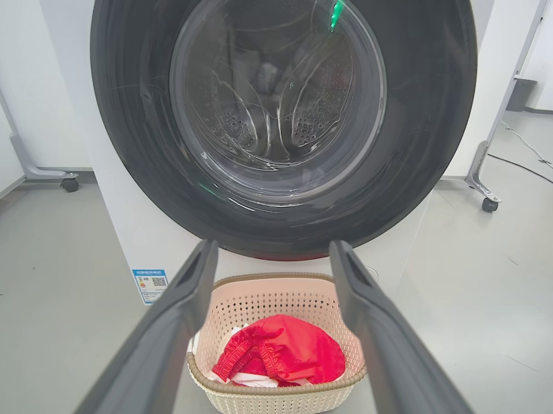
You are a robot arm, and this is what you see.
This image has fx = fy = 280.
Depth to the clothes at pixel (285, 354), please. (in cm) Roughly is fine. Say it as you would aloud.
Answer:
forty-two centimetres
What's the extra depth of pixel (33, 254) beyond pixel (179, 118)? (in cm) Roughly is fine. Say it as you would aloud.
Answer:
thirty-four centimetres
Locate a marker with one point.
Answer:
no marker in this image
